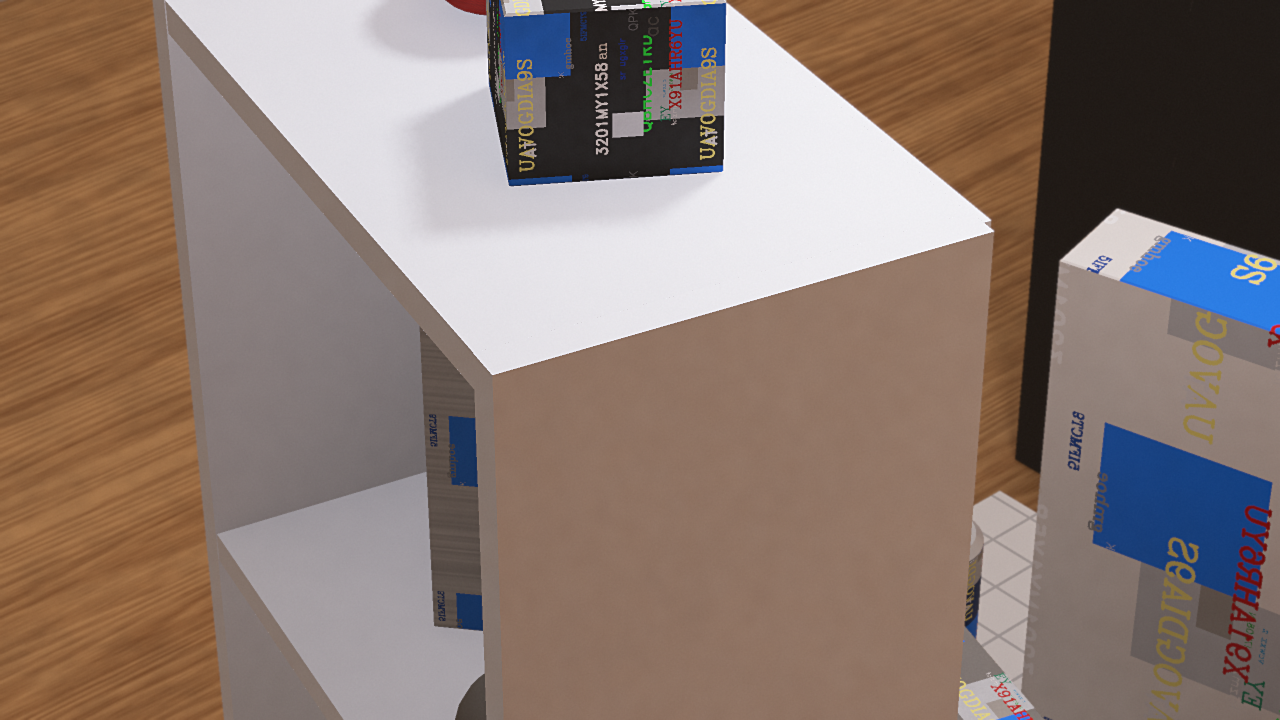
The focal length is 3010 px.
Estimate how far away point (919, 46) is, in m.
3.945
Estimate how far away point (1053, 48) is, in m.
2.889
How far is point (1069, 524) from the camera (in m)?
1.442
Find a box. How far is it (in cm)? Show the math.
Position in the image: (607, 88)
Opposite edges: (490, 93), (724, 93)
Size in pixels = 724 - 490 = 234 px
Physical size ≈ 8.3 cm
Depth = focal length · physical size / size in pixels = 3010 · 8.3 / 234 = 106.8 cm
